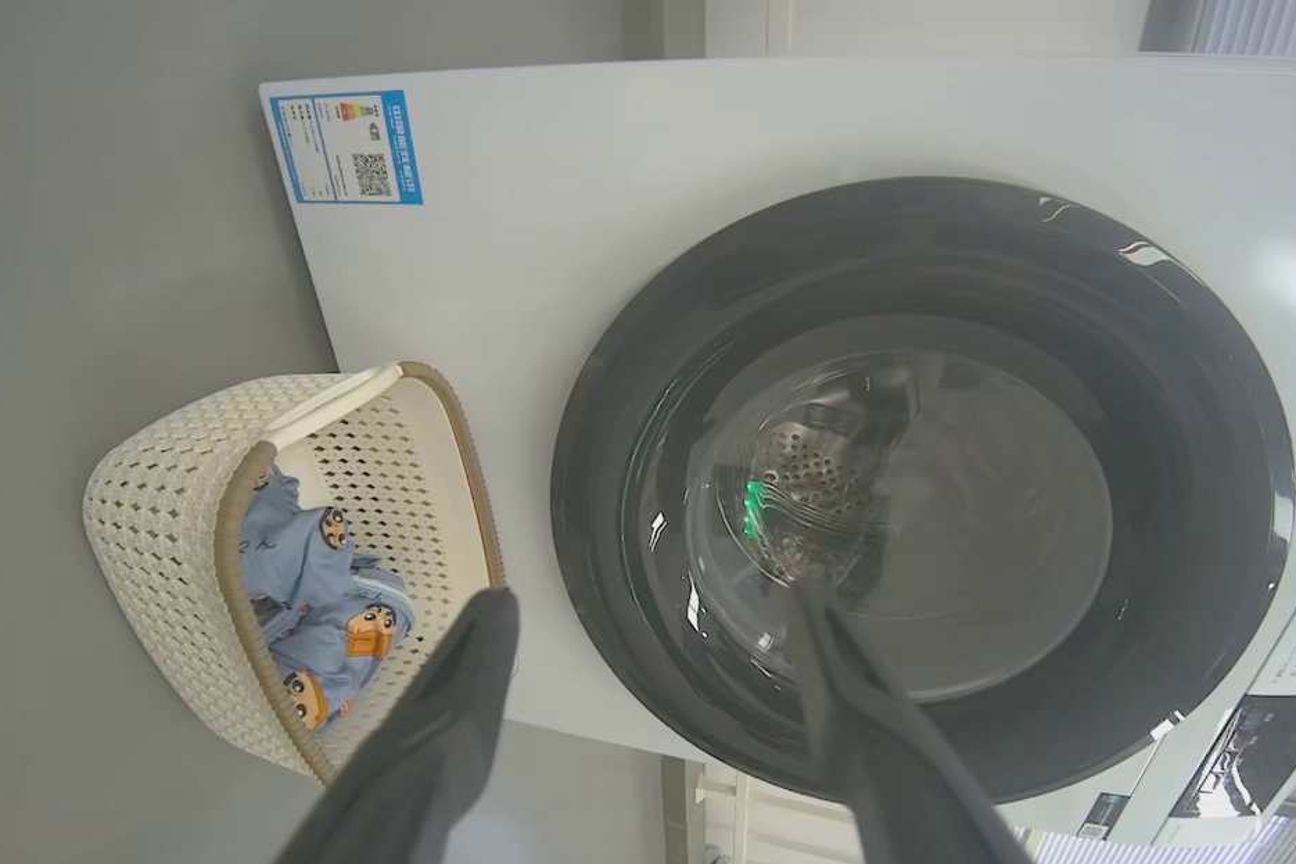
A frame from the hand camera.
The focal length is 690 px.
Jaw opening for the blue sticker at [345, 129]?
Answer:
0.064 meters
Next, the distance between the blue sticker at [345, 129] and the white handle at [345, 397].
Answer:
0.183 meters
